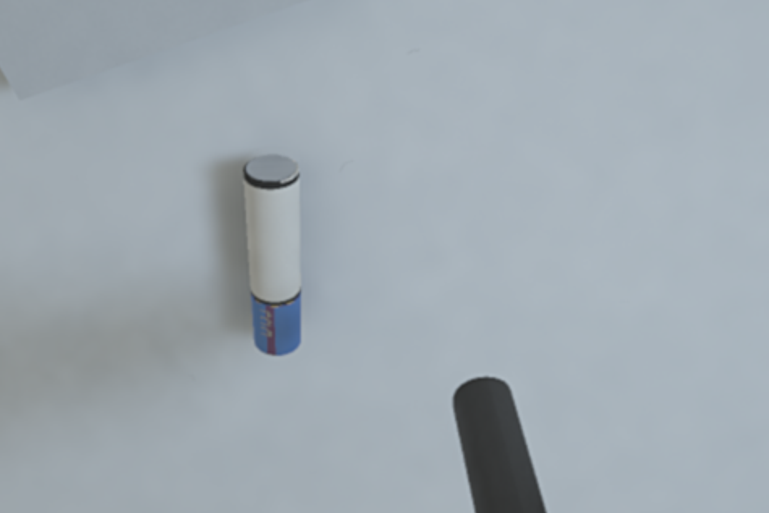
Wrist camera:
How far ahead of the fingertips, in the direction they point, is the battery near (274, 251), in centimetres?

3 centimetres.

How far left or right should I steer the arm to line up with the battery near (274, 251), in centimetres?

1 centimetre right.

